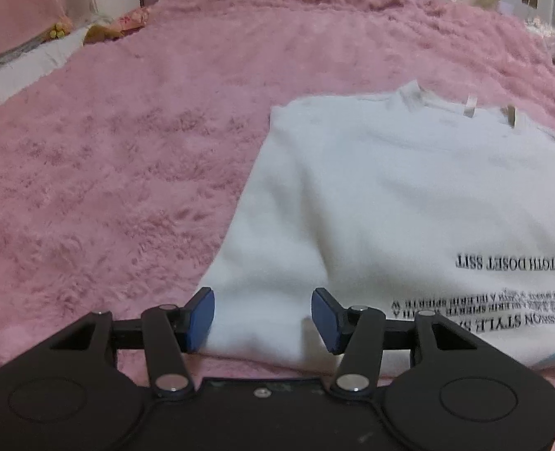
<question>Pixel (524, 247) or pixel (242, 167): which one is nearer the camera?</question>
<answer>pixel (524, 247)</answer>
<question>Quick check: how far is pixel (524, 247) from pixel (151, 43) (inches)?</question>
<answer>41.1</answer>
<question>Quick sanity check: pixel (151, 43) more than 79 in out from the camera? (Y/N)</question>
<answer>N</answer>
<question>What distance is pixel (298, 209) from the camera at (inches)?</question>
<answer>8.5</answer>
